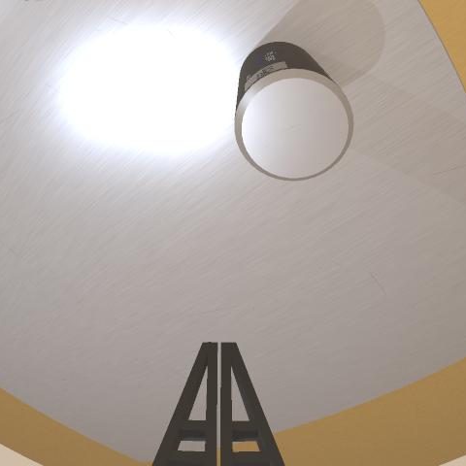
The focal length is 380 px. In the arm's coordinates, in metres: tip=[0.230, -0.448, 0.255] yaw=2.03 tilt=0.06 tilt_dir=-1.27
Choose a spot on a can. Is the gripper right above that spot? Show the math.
Can: at (290, 114)
Spot straight below the gripper: (240, 89)
Error right in the image ~ 0.027 m
Error up in the image ~ 0.019 m (measured parallel to the ground, though from here the point appears below the landing spot)
Image right, in the arm's axes = (cos(yaw), sin(yaw)) = (cos(2.03), sin(2.03)) = (-0.443, 0.896)
Image up, in the arm's axes = (-sin(yaw), cos(yaw)) = (-0.896, -0.443)
Move = error right * image right + error up * image up = 0.027 * (-0.443, 0.896) + 0.019 * (-0.896, -0.443) = (-0.029, 0.016) m
Goal = tip + move = (0.230, -0.448) + (-0.029, 0.016) = (0.201, -0.432) m
Distance to move = sqrt((-0.029)**2 + 0.016**2) = 0.033 m
Lined up (within 0.02 m)? 0.033 >= 0.02, so no
